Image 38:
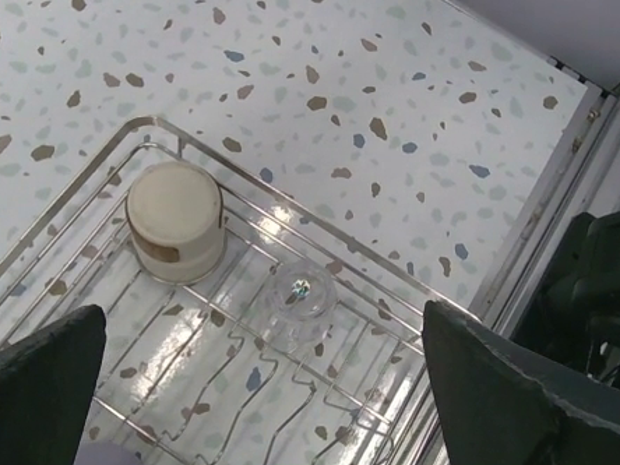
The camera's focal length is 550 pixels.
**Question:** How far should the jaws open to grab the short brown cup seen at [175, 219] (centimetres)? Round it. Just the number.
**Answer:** 7

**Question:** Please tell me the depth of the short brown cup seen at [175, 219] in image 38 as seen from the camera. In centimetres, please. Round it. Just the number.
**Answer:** 38

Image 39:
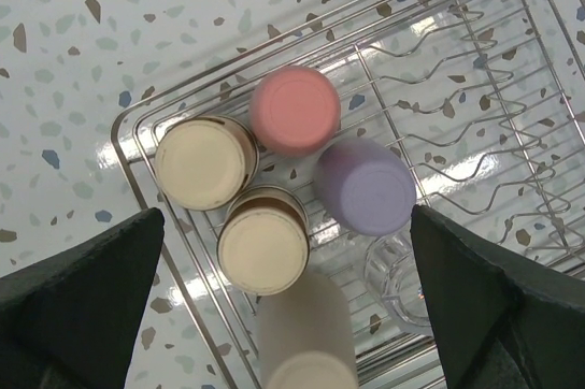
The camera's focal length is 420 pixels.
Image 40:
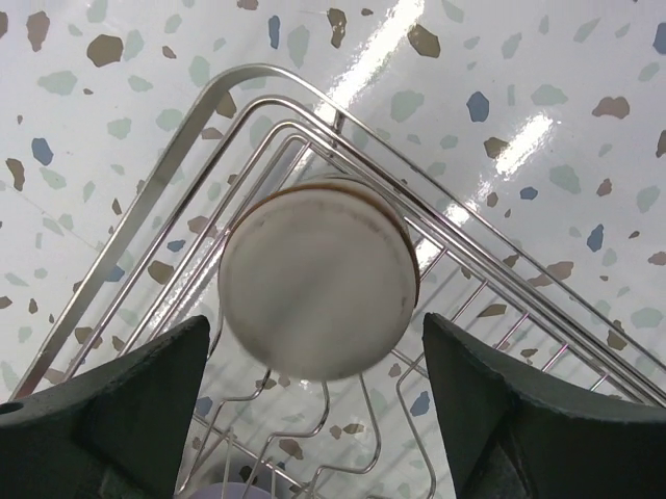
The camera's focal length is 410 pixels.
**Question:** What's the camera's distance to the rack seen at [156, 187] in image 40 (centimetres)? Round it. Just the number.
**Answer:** 13

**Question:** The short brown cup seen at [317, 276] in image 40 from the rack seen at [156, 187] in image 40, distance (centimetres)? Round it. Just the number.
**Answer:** 6

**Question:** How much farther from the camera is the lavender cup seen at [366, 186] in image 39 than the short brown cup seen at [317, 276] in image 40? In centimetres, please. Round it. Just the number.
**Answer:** 15

